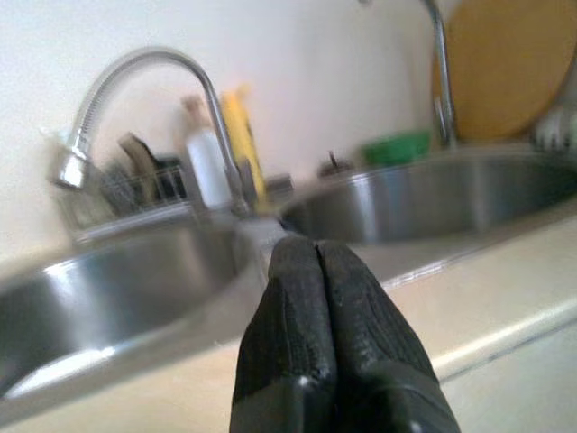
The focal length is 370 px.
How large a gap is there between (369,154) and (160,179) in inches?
15.29

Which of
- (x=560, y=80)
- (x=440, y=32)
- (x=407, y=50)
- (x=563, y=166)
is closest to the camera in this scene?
(x=563, y=166)

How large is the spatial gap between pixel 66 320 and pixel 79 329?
2.3cm

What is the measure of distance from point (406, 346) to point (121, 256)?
1.879ft

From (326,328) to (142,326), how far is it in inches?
23.11

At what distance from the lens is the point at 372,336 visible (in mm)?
62

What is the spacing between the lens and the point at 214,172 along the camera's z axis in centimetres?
62.2

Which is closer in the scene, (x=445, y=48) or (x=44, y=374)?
(x=44, y=374)

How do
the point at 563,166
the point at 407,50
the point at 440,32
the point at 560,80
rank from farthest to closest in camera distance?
the point at 407,50, the point at 440,32, the point at 560,80, the point at 563,166

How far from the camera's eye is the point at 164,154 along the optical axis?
2.137 ft

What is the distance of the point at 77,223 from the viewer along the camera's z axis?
0.590m

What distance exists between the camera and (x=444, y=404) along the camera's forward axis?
6.2 centimetres

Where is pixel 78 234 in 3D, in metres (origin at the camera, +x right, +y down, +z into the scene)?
(-0.334, 0.030, 0.575)

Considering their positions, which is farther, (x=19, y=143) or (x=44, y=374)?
(x=19, y=143)

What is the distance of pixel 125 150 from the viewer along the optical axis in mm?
576

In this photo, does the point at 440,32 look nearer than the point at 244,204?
No

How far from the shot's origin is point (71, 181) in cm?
38.3

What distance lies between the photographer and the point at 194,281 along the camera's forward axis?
0.578 meters

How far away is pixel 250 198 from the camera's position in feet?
1.883

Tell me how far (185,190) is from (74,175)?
0.242m

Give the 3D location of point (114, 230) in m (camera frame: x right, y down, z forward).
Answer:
(-0.281, 0.023, 0.584)

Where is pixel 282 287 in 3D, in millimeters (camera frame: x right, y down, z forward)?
(-2, 13, 68)

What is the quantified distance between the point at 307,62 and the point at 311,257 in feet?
2.303
